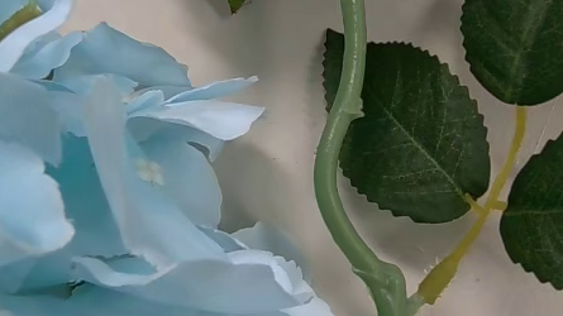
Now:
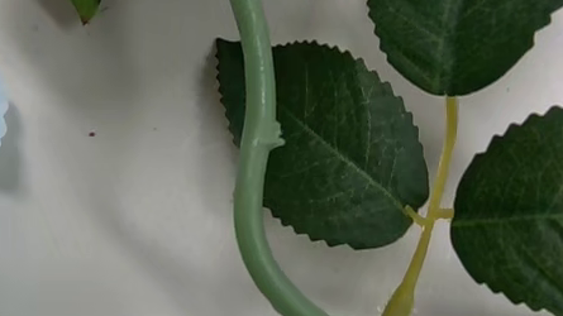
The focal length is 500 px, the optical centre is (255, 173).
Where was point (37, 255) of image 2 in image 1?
hidden
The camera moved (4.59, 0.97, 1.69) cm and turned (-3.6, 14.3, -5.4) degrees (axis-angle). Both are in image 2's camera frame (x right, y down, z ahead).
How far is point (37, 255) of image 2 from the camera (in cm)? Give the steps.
Match in image 1: hidden, so can't triangulate
Depth ≈ 10.8 cm
